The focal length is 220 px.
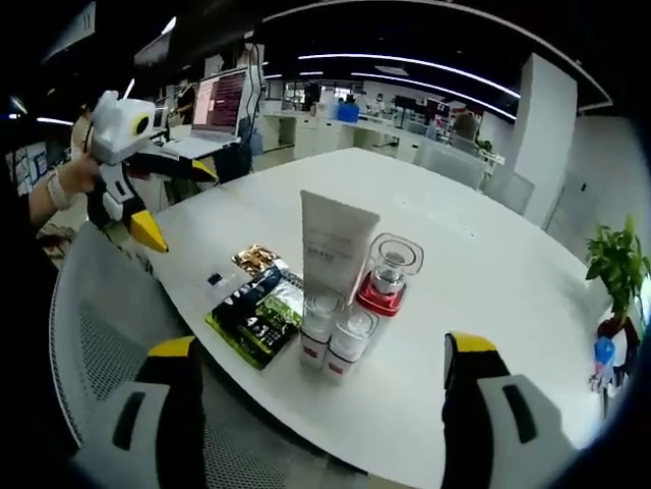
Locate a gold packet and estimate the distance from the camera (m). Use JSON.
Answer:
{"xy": [253, 259], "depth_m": 0.357}

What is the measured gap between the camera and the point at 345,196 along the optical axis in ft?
1.938

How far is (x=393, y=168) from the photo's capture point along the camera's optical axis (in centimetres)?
89.0

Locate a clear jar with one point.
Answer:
(388,275)

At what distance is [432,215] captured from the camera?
1.836 feet

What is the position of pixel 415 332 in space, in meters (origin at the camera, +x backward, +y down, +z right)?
(-0.265, 0.126, 0.130)

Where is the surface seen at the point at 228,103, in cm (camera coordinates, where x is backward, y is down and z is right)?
(-51.4, -43.7, -29.6)

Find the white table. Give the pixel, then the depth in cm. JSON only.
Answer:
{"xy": [488, 255], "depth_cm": 43.3}

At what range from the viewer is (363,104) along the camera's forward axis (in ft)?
13.952

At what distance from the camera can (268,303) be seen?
11.22 inches

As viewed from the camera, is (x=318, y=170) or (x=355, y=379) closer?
(x=355, y=379)

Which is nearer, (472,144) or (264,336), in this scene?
(264,336)

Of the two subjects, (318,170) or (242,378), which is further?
(318,170)

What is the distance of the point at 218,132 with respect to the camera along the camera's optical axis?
57.5 centimetres

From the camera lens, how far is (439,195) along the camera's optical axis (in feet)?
2.312

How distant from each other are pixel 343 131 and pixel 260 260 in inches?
103.38

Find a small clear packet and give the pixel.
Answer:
(217, 278)

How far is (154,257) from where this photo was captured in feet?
1.069

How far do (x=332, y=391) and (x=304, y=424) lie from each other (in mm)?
50

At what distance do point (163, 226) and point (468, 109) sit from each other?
5643mm

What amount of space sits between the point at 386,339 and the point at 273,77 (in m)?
6.085
